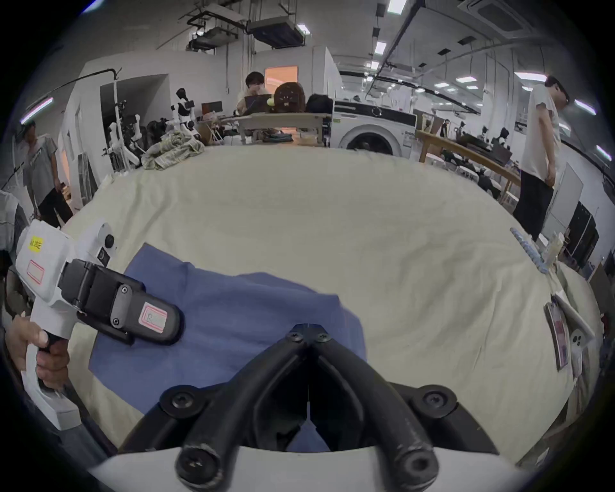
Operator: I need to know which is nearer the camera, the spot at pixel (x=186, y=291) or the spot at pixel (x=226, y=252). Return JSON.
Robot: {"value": "spot at pixel (x=186, y=291)"}
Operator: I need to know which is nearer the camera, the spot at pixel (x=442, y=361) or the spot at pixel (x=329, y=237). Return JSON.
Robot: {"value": "spot at pixel (x=442, y=361)"}
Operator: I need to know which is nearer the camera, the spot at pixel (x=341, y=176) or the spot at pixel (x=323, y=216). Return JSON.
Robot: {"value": "spot at pixel (x=323, y=216)"}
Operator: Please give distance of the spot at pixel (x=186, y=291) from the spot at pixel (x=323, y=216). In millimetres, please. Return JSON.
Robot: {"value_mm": 240}
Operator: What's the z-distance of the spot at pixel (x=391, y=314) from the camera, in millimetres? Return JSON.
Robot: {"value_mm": 179}
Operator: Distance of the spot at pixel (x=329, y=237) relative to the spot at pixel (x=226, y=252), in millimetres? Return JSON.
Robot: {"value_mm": 151}
